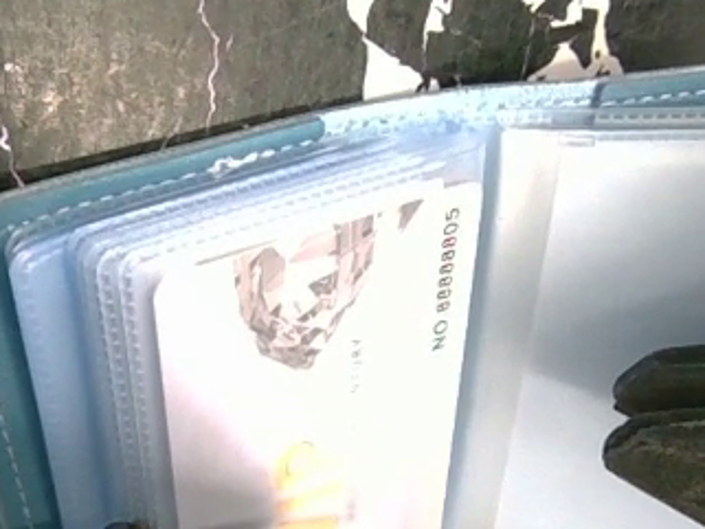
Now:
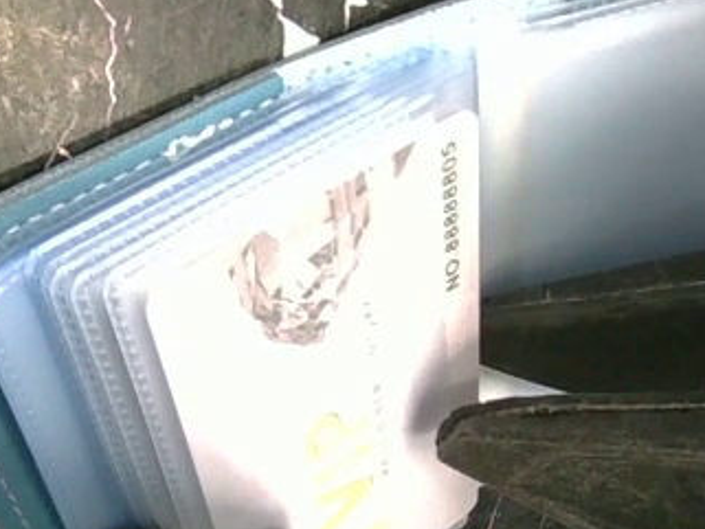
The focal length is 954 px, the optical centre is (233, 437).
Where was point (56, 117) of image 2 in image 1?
[162, 121]
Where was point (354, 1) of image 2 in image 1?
[432, 26]
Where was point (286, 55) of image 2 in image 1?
[368, 74]
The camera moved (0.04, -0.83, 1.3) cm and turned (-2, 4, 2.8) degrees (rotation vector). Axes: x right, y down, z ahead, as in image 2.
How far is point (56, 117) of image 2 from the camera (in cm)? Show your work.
Same point in image 1: (162, 121)
Lens distortion: small
With the camera's turn undone = (162, 121) rotated by (2, -4, -2.8) degrees = (77, 86)
Parallax in y = 86 - 117 = -31 px
Pixels from centre = 86 - 437 = -351 px
Depth = (focal length * move down - pixels from centre * move ahead) / parallax = (954 * (-0.83) - (-351) * 1.3) / (-31) = (-791.82 - (-456.3)) / (-31) = -335.52 / (-31) = 10.8 cm
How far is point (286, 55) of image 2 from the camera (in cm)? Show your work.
Same point in image 1: (368, 74)
Lens distortion: small
With the camera's turn undone = (368, 74) rotated by (2, -4, -2.8) degrees = (283, 33)
Parallax in y = 33 - 55 = -22 px
Pixels from centre = 33 - 437 = -404 px
Depth = (focal length * move down - pixels from centre * move ahead) / parallax = (954 * (-0.83) - (-404) * 1.3) / (-22) = (-791.82 - (-525.2)) / (-22) = -266.62 / (-22) = 12.1 cm
